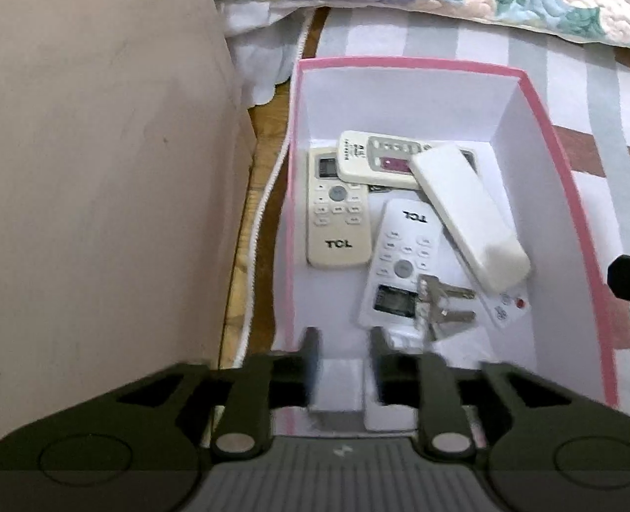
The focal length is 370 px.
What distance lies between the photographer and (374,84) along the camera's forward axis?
278 millimetres

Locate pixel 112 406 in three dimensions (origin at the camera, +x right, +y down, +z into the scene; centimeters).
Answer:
(-4.4, 3.2, 6.6)

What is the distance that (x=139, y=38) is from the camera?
143mm

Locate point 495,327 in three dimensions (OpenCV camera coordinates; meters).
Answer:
(0.155, 0.062, 0.288)

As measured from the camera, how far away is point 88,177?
133 mm

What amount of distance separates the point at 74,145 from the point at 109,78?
0.117 feet

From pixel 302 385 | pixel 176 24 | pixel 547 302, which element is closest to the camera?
pixel 302 385

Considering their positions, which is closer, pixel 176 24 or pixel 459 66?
pixel 176 24

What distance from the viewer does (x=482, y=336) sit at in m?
0.28

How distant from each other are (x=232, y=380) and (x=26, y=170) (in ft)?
0.33

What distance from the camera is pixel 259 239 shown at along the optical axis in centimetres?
36.4

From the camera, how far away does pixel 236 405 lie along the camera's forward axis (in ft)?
0.24

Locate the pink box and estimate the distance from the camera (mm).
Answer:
(583,222), 206 mm

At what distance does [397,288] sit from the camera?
29.8cm

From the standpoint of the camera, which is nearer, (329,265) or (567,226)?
(567,226)

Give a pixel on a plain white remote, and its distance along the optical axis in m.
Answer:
[470, 218], 0.291 m

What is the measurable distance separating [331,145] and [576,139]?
30.4cm

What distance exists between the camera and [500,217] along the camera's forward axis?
0.960 feet

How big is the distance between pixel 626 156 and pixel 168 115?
515mm
